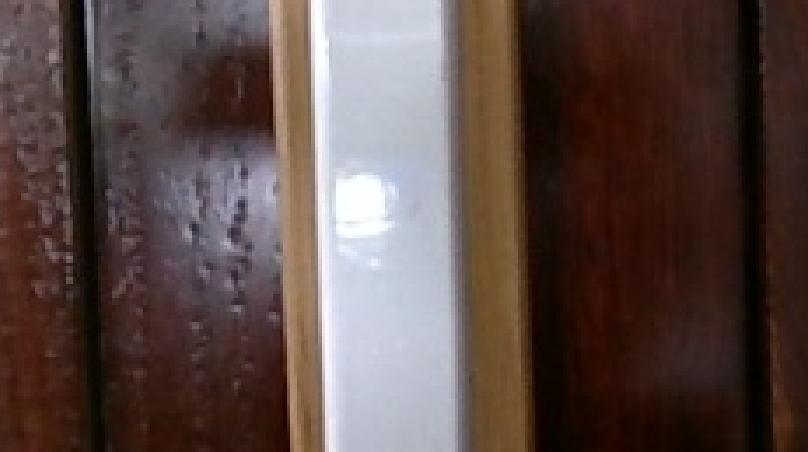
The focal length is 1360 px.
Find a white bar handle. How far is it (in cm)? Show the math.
Pixel: (393, 425)
Opposite edges: (322, 436), (465, 432)
Span in pixels = sqrt((465 - 322)^2 + (436 - 432)^2) = 143 px
True span: about 1.4 cm
Distance = focal length * true span / span in pixels = 1360 * 1.4 / 143 = 13.3 cm
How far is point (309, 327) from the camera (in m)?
0.163
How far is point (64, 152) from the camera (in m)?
0.164
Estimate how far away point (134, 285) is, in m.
0.167
